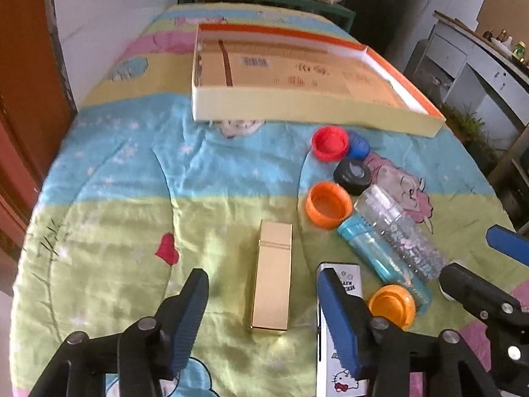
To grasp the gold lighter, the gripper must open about 0.018 metres.
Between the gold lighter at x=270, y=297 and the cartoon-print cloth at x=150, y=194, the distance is 0.100 metres.
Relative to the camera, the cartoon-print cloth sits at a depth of 0.155 metres.
